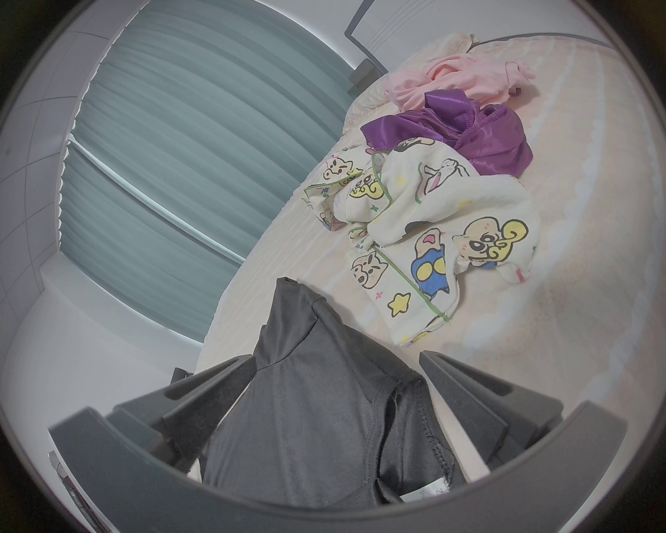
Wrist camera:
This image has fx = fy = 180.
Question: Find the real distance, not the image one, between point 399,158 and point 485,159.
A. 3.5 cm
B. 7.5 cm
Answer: B. 7.5 cm

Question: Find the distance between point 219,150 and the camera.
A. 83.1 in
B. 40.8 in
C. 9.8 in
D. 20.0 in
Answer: B. 40.8 in

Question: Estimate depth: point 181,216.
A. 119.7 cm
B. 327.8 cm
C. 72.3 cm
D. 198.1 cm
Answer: A. 119.7 cm

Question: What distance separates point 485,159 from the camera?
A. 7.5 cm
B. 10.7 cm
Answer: B. 10.7 cm

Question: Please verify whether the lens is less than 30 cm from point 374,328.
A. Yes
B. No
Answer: A. Yes

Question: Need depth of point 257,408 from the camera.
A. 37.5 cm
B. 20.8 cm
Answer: B. 20.8 cm

